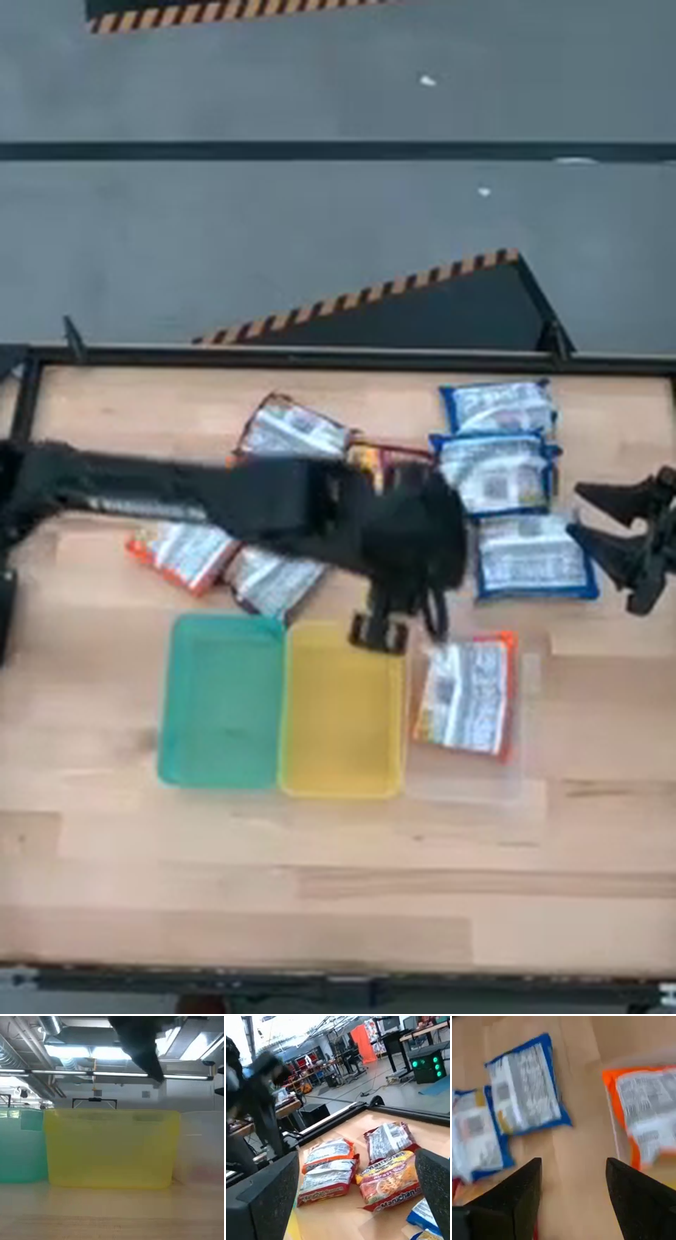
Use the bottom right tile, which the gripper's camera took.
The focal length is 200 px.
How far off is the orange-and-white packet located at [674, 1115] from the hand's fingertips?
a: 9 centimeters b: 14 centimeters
b: 14 centimeters
